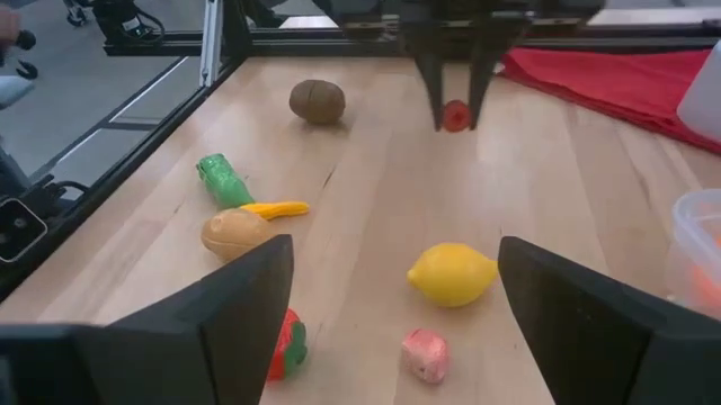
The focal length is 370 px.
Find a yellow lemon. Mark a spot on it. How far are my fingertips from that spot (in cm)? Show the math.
Where the fingertips would meet: pixel (395, 261), depth: about 10.9 cm
Yellow lemon: pixel (452, 273), depth: about 23.8 cm
Ahead = object depth - fingertip depth = 23.8 - 10.9 = 12.9 cm
Right of the fingertips: about 4.9 cm
Down from the fingertips: about 3.0 cm
Straight-line distance = sqrt(ahead^2 + right^2 + down^2) = sqrt(12.9^2 + 4.9^2 + 3.0^2) = 14.1 cm
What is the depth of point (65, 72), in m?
2.88
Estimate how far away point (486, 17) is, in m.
0.25
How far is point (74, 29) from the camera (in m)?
3.57
